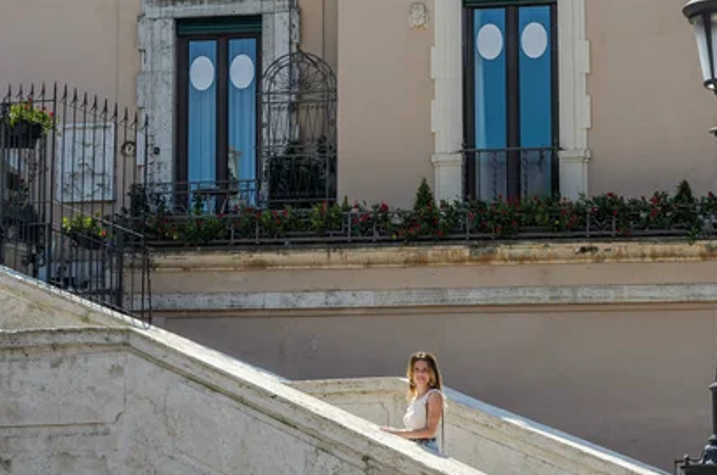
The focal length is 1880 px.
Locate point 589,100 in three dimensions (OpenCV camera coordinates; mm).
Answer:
(2302, -1360, 18663)

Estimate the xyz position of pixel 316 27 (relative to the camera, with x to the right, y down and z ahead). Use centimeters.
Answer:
(-45, -225, 2013)

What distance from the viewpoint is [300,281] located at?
59.7ft

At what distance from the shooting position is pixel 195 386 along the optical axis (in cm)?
1234

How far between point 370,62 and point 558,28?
193cm

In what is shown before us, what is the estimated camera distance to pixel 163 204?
19704 mm

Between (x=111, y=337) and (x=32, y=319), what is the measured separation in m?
2.93

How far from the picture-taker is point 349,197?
19.0 meters

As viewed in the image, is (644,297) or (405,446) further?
(644,297)

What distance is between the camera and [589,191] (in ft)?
60.8

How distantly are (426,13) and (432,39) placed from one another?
27 cm

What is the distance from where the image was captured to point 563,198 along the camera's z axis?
59.6 feet

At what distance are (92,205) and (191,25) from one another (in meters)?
2.25

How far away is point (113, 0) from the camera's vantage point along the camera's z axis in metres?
20.6

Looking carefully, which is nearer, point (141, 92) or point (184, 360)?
point (184, 360)

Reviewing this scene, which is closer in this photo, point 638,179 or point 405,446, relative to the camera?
point 405,446

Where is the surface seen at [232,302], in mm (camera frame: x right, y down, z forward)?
(-1231, 633, 18297)

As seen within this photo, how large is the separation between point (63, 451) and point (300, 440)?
175cm

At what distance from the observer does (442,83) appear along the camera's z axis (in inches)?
745

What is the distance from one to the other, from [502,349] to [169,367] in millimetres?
5933

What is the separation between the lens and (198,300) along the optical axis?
18346 mm
